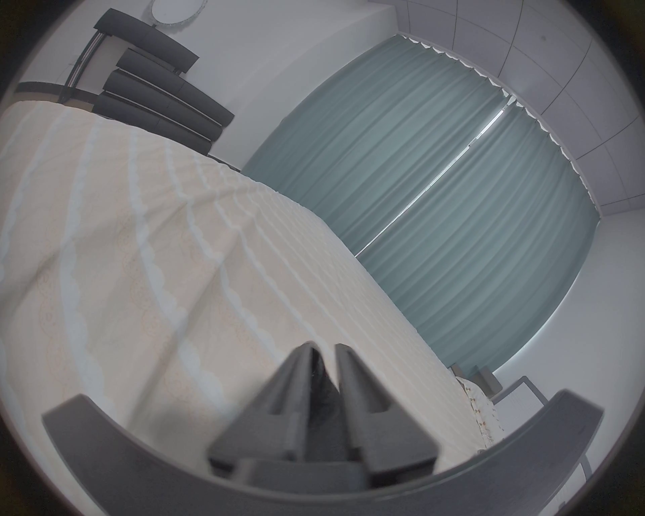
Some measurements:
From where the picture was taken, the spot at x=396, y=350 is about 43.4 cm away.
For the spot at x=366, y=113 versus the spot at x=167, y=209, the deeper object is the spot at x=366, y=113.
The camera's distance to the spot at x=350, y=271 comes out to 68.9 cm.
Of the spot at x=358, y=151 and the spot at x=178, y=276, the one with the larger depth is the spot at x=358, y=151.
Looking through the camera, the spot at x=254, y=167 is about 176.3 cm away.
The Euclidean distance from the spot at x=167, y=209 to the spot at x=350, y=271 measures 61.6 cm.
